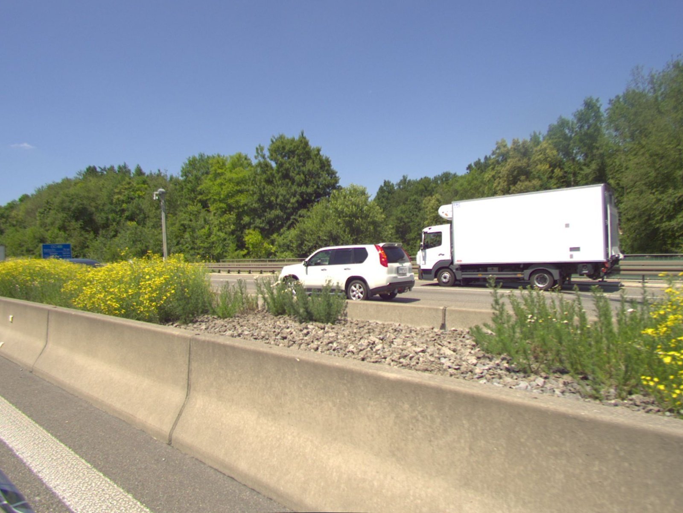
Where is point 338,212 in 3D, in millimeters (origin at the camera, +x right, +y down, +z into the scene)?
(-210, -2966, 29510)

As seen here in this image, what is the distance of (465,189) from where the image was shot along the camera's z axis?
2764 inches

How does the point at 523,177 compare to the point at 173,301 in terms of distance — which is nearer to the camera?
the point at 173,301

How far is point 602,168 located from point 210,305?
2225 inches

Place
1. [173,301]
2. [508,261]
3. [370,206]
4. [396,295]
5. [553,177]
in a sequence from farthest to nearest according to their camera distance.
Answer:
[553,177]
[370,206]
[508,261]
[396,295]
[173,301]

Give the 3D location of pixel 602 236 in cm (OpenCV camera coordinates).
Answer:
(860, -66, 1447)

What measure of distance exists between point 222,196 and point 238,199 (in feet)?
6.52

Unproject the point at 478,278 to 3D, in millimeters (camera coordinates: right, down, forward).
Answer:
(3594, 570, 11423)

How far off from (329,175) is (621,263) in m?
27.2

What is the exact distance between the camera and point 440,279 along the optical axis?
415 inches

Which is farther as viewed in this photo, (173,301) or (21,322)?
(21,322)

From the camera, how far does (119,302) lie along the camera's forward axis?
17.4 feet

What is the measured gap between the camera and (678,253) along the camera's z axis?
1315cm

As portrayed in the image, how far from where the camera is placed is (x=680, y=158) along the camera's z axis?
33.4 metres

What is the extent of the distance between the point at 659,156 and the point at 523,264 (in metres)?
28.2

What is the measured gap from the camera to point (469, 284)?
425 inches

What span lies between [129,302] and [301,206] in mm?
33306

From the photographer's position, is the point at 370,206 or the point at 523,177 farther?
the point at 523,177

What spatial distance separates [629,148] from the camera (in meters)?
35.6

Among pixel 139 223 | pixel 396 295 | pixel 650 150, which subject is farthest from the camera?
pixel 139 223

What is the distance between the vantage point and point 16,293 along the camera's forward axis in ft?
26.5

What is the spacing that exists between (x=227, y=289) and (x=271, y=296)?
77 centimetres

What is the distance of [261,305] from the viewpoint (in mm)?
6163
